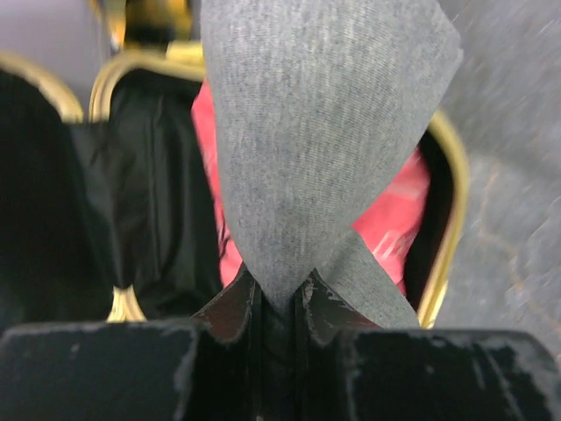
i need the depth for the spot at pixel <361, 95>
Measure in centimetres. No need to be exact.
9cm from the camera.
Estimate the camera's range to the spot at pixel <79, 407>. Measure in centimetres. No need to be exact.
The spot at pixel <79, 407> sits about 3cm away.
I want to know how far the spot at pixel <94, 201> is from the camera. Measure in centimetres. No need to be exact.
It's roughly 43cm from the lens.
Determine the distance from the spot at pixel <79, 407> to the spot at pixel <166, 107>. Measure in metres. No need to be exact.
That's roughly 0.44m.
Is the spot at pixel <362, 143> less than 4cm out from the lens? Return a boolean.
False
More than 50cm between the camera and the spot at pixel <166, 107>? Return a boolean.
False
